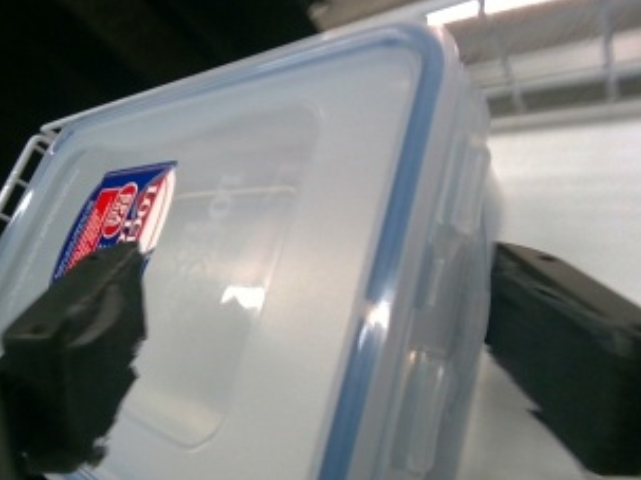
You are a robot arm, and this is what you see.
From where this photo was taken, how far away is the surface at x=53, y=53? 43.7 inches.
The surface at x=30, y=81 — depth? 41.5 inches.
Along the optical axis, what's the offset from the surface at x=513, y=316 to the surface at x=178, y=11? 47.5 inches.
How far away from the viewer does the surface at x=214, y=53 sit? 55.0 inches.
Out of the surface at x=100, y=32 and the surface at x=521, y=288, which is closer in? The surface at x=521, y=288.
The surface at x=513, y=316 to the surface at x=30, y=81, how far? 50.6 inches.
Based on this photo, what's the distance between the surface at x=100, y=32 and the surface at x=178, y=11? 9.0 inches.
